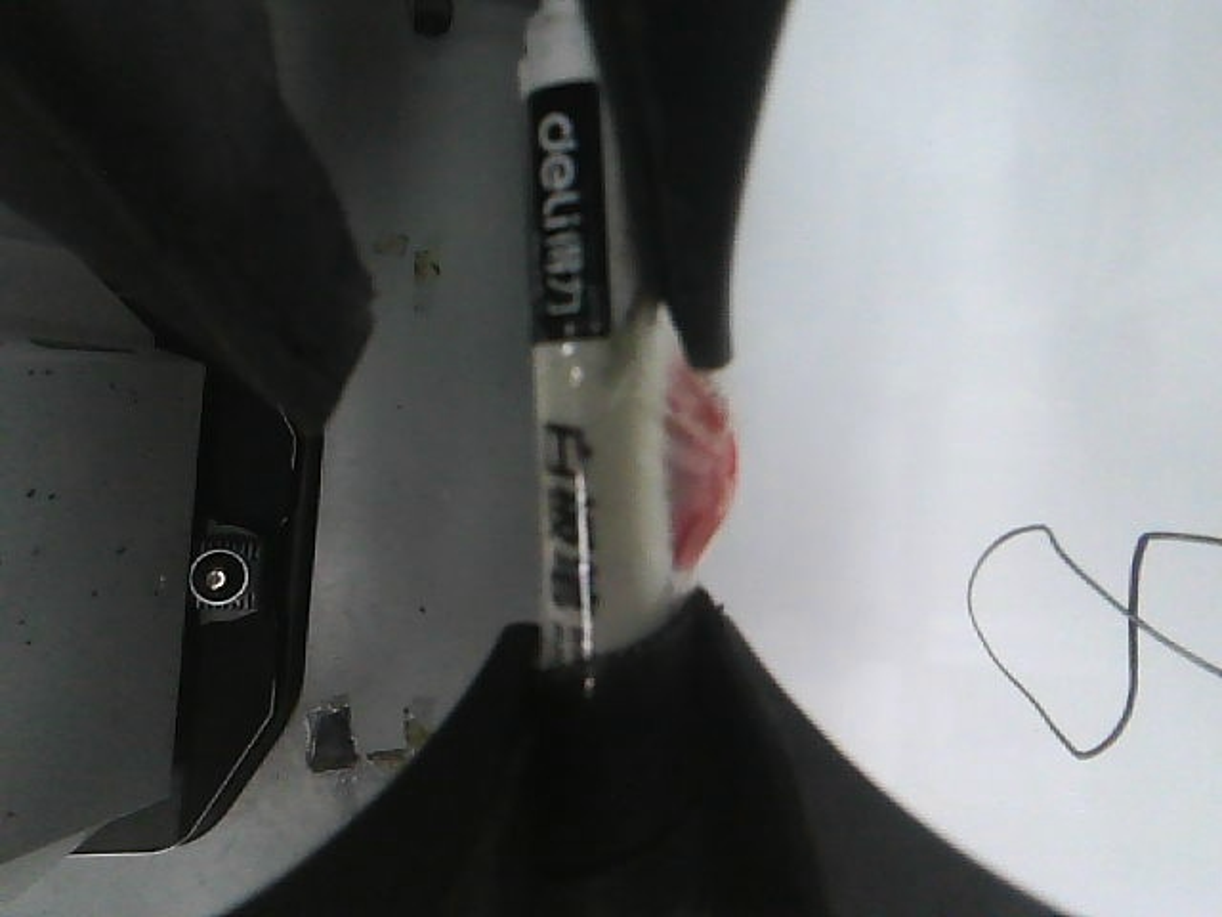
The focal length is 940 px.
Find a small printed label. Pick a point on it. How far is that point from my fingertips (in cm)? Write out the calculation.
Where the fingertips would meet: at (629, 694), depth: about 11.7 cm
Small printed label: at (569, 295), depth: about 10.4 cm
Ahead = object depth - fingertip depth = 10.4 - 11.7 = -1.3 cm
Right of the fingertips: about -0.7 cm
Down from the fingertips: about -4.8 cm
Total distance = sqrt(ahead^2 + right^2 + down^2) = sqrt((-1.3)^2 + (-0.7)^2 + (-4.8)^2) = 5.0 cm
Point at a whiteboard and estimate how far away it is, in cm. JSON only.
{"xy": [978, 272], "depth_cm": 32.6}
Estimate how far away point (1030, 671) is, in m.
0.31
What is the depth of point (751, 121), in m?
0.11
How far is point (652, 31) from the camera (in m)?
0.10
